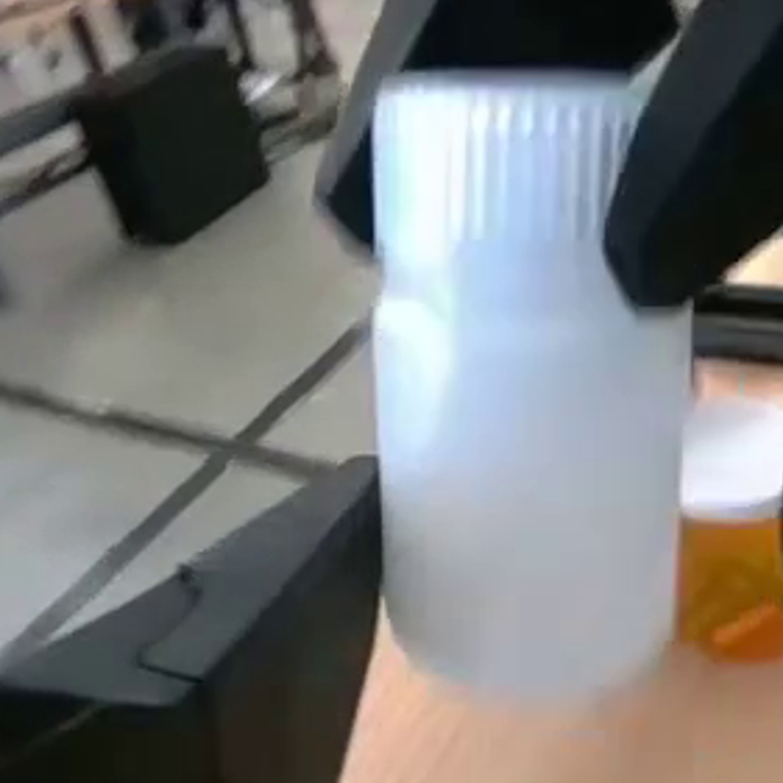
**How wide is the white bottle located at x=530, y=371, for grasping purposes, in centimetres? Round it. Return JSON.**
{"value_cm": 3}

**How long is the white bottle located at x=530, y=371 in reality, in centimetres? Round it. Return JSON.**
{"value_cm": 6}

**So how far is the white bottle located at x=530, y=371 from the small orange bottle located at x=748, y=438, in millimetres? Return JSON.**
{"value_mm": 170}

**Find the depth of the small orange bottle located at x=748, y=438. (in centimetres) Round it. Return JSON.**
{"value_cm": 24}

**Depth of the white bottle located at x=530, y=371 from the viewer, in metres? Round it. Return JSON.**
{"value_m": 0.08}

